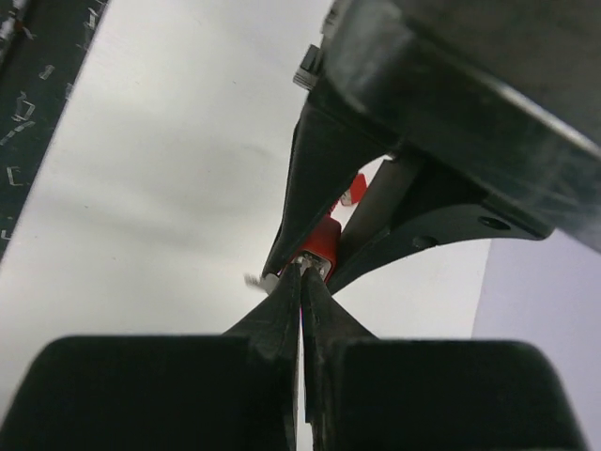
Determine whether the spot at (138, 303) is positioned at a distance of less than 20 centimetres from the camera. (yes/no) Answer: no
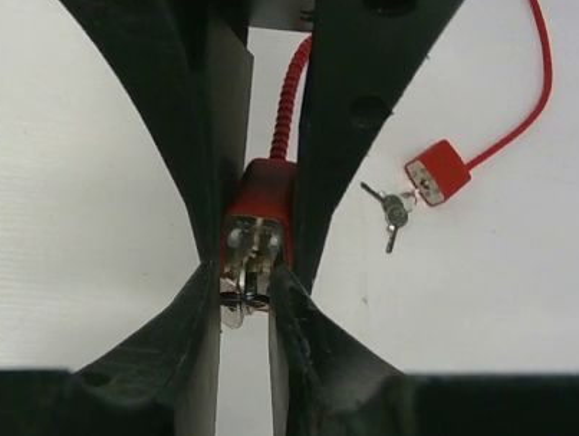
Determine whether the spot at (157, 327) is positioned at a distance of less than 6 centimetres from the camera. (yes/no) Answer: no
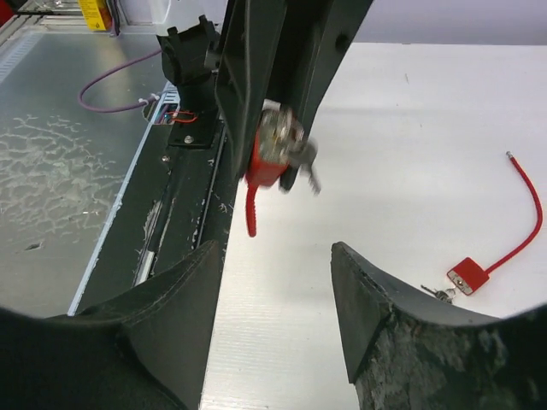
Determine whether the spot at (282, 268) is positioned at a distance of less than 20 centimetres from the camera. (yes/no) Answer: no
